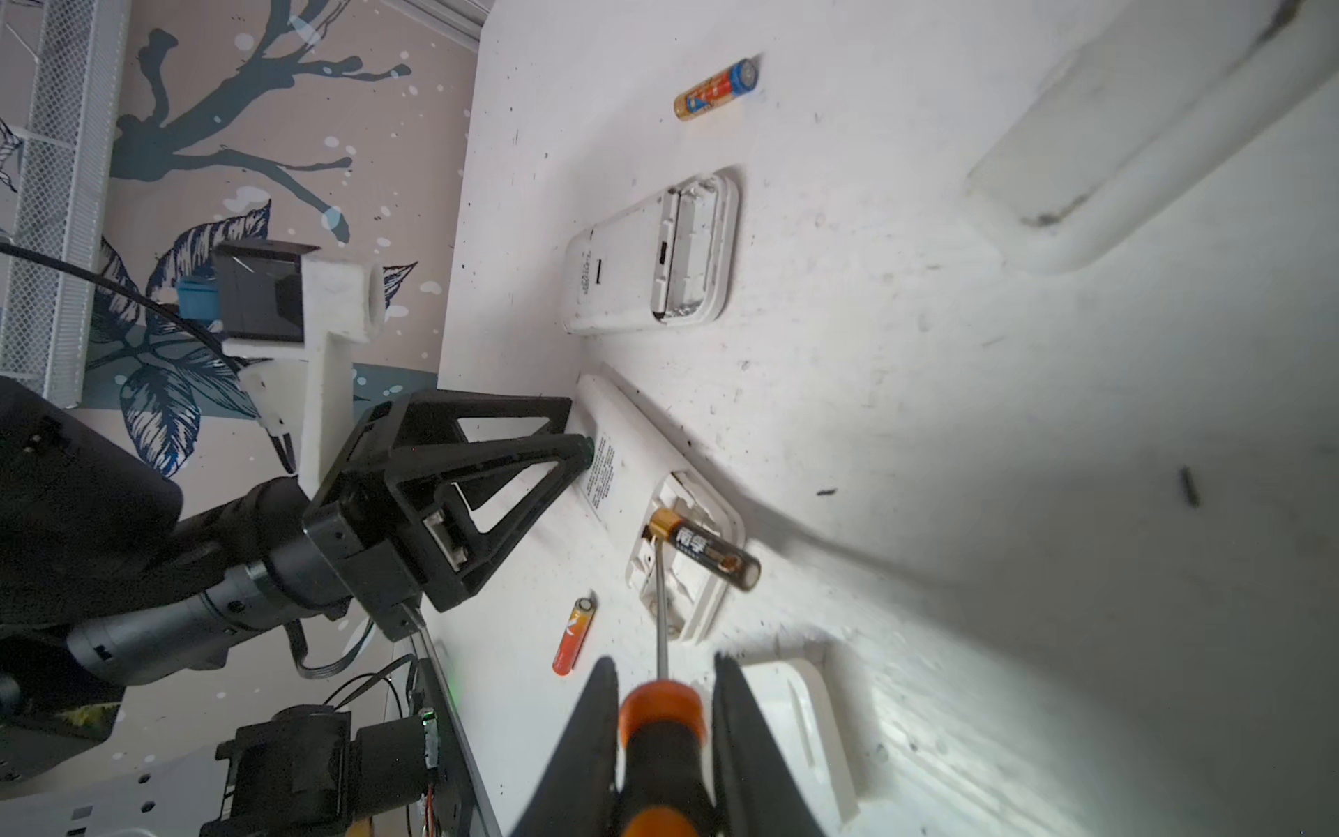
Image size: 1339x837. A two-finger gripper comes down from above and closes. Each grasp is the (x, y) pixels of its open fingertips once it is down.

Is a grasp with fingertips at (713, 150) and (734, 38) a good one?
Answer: Yes

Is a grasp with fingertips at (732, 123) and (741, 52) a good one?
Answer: Yes

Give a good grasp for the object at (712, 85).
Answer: [[710, 139], [723, 56]]

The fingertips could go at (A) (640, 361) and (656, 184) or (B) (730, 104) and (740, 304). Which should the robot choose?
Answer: A

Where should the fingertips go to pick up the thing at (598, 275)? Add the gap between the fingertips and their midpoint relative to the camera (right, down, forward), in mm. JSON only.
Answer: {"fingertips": [[627, 358], [646, 193]], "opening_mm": 76, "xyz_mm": [-15, -62, 228]}

